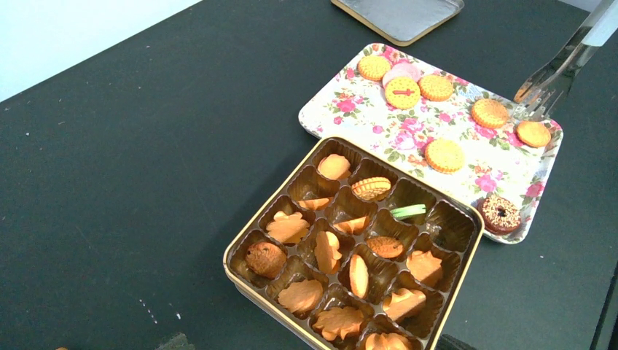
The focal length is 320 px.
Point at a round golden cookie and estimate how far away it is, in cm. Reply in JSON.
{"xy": [490, 113], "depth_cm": 42.5}
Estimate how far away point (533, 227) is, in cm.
35.3
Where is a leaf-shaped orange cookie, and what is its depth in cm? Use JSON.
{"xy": [339, 321], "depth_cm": 26.4}
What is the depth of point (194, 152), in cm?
39.3
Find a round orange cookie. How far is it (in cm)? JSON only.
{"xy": [444, 157], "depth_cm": 38.4}
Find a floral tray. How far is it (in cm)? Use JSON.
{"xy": [348, 111], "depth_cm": 43.3}
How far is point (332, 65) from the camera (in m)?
0.49
